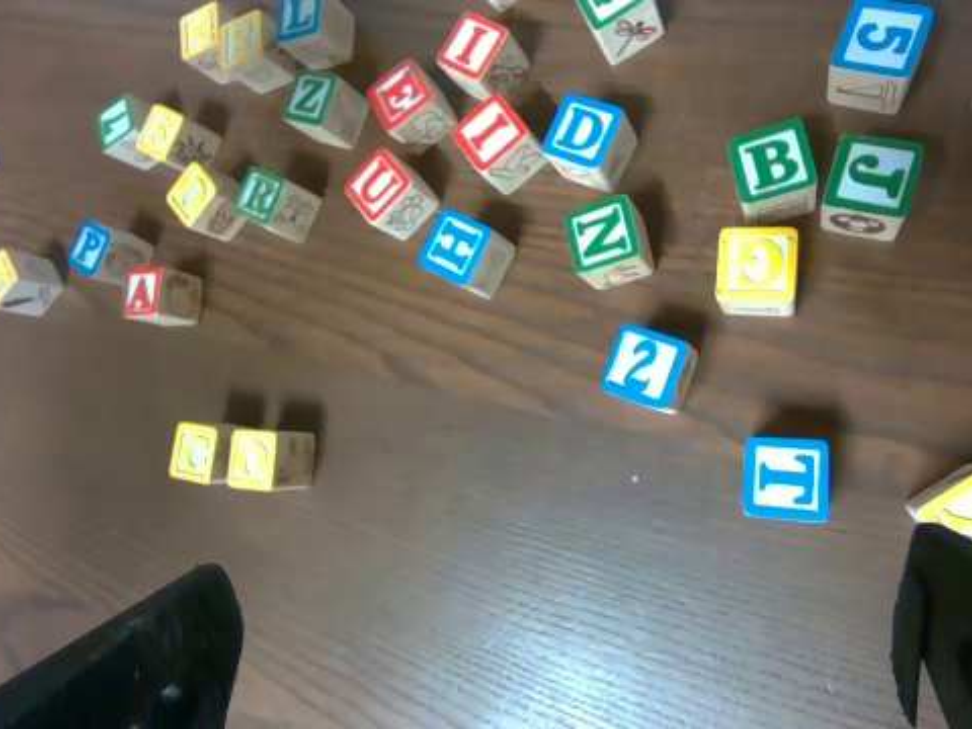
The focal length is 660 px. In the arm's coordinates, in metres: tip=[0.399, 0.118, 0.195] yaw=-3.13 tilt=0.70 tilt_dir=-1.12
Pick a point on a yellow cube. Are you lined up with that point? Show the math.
Yellow cube: at (970, 503)
Going straight down, the gripper lands at: (710, 530)
Offset right in the image ≈ 0.092 m
Offset up in the image ≈ 0.013 m
Image right, in the arm's axes = (cos(yaw), sin(yaw)) = (cos(-3.13), sin(-3.13)) = (-1.000, -0.012)
Image up, in the arm's axes = (-sin(yaw), cos(yaw)) = (0.012, -1.000)
Move = offset right × image right + offset up × image up = 0.092 × (-1.000, -0.012) + 0.013 × (0.012, -1.000) = (-0.092, -0.014) m
Goal = tip + move = (0.399, 0.118) + (-0.092, -0.014) = (0.307, 0.104) m
Length of the move = √((-0.092)² + (-0.014)²) = 0.093 m
Lined up (within 0.02 m)? 0.093 ≥ 0.02, so no
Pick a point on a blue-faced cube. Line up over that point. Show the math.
Blue-faced cube: at (651, 357)
Going straight down, the gripper lands at: (710, 530)
Offset right in the image ≈ -0.018 m
Offset up in the image ≈ 0.070 m
Image right, in the arm's axes = (cos(yaw), sin(yaw)) = (cos(-3.13), sin(-3.13)) = (-1.000, -0.012)
Image up, in the arm's axes = (-sin(yaw), cos(yaw)) = (0.012, -1.000)
Move = offset right × image right + offset up × image up = -0.018 × (-1.000, -0.012) + 0.070 × (0.012, -1.000) = (0.019, -0.070) m
Goal = tip + move = (0.399, 0.118) + (0.019, -0.070) = (0.418, 0.048) m
Length of the move = √(0.019² + (-0.070)²) = 0.073 m
Lined up before the move (within 0.02 m)? 0.073 ≥ 0.02, so no
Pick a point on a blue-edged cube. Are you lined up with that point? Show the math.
Blue-edged cube: at (786, 462)
Going straight down, the gripper lands at: (710, 530)
Offset right in the image ≈ 0.032 m
Offset up in the image ≈ 0.028 m
Image right, in the arm's axes = (cos(yaw), sin(yaw)) = (cos(-3.13), sin(-3.13)) = (-1.000, -0.012)
Image up, in the arm's axes = (-sin(yaw), cos(yaw)) = (0.012, -1.000)
Move = offset right × image right + offset up × image up = 0.032 × (-1.000, -0.012) + 0.028 × (0.012, -1.000) = (-0.032, -0.028) m
Goal = tip + move = (0.399, 0.118) + (-0.032, -0.028) = (0.367, 0.090) m
Length of the move = √((-0.032)² + (-0.028)²) = 0.043 m
Lined up (within 0.02 m)? 0.043 ≥ 0.02, so no
